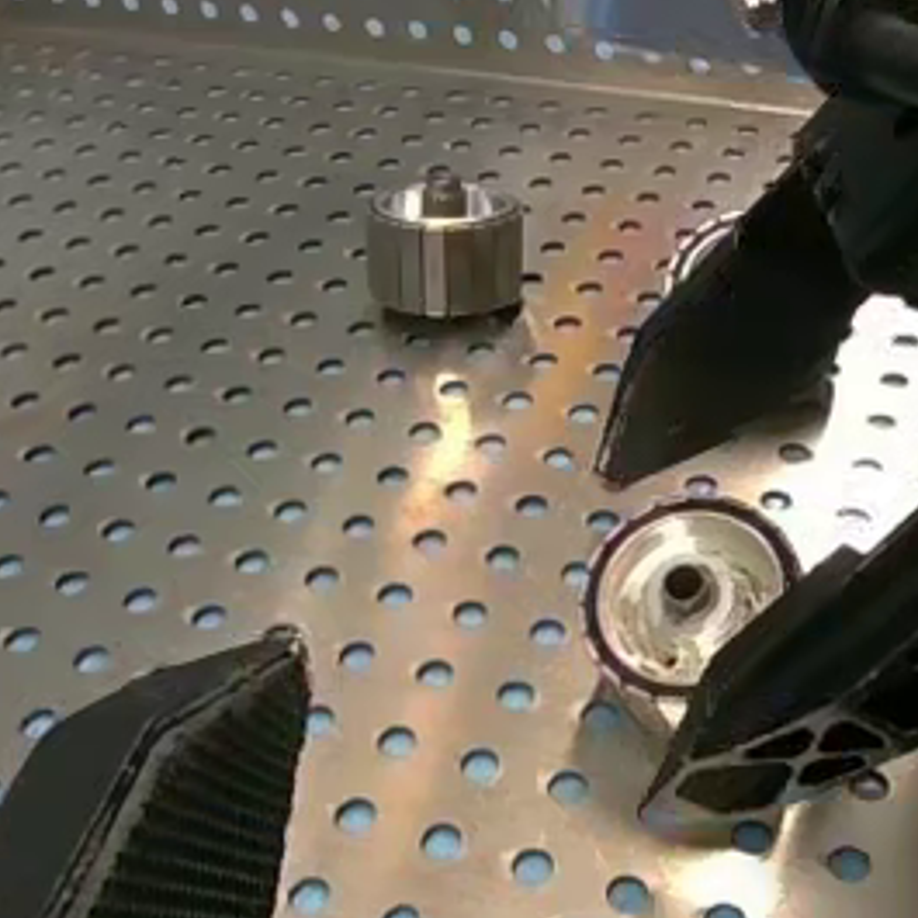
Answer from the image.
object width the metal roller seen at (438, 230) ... 0.033 m.
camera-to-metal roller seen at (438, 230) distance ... 0.287 m.
